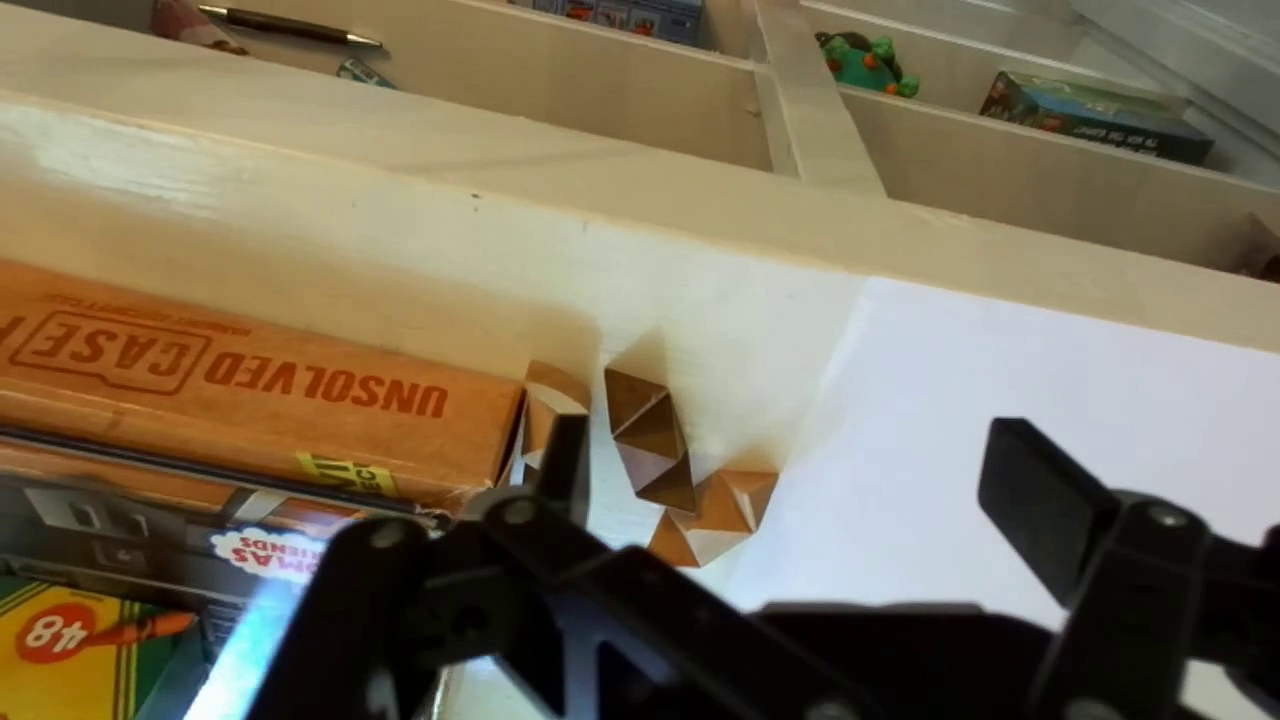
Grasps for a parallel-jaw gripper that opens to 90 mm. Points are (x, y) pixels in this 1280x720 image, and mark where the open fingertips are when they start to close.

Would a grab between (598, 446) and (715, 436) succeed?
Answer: Yes

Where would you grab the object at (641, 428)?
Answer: [[600, 443], [709, 426]]

